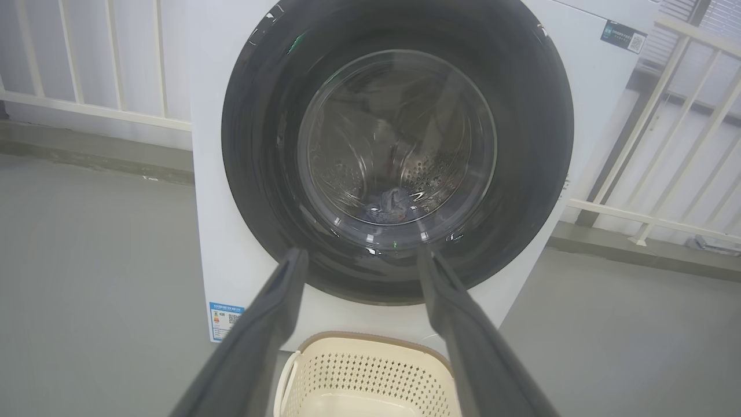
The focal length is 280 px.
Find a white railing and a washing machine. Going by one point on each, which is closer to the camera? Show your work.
White railing: at (652, 219), depth ≈ 136.6 cm
Washing machine: at (400, 116), depth ≈ 39.8 cm
Depths: 39.8 < 136.6
Answer: washing machine
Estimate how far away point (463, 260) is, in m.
0.434
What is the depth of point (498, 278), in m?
0.496
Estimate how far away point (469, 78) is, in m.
0.350
